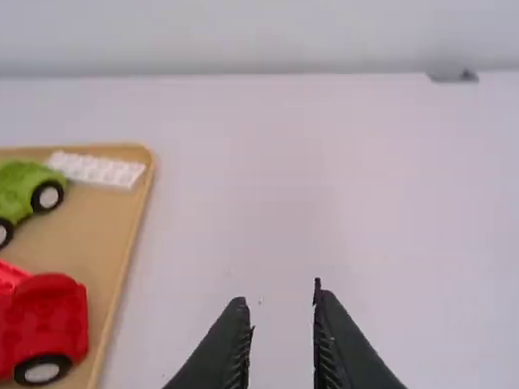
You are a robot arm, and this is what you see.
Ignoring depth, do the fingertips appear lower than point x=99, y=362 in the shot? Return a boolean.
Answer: False
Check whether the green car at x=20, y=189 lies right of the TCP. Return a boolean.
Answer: False
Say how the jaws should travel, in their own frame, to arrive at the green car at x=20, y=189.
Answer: Left: 21.1 cm, down: 7.6 cm, forward: 20.5 cm
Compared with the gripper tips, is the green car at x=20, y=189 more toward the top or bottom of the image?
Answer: Top
